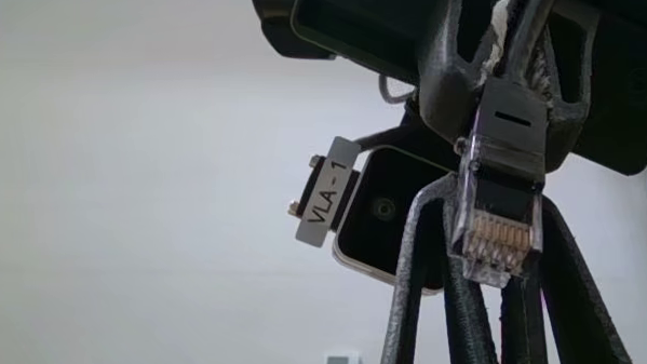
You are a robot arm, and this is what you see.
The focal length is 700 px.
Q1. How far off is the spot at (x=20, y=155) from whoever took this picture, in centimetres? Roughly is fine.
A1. It's about 208 centimetres away.

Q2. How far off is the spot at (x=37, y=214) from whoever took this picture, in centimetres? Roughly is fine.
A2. It's about 195 centimetres away.

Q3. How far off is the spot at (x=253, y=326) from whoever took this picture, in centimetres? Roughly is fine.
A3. It's about 169 centimetres away.

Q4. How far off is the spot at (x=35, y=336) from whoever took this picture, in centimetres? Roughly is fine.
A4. It's about 174 centimetres away.

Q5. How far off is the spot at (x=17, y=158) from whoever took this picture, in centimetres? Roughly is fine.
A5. It's about 207 centimetres away.

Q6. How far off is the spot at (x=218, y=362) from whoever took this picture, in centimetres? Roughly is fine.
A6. It's about 165 centimetres away.

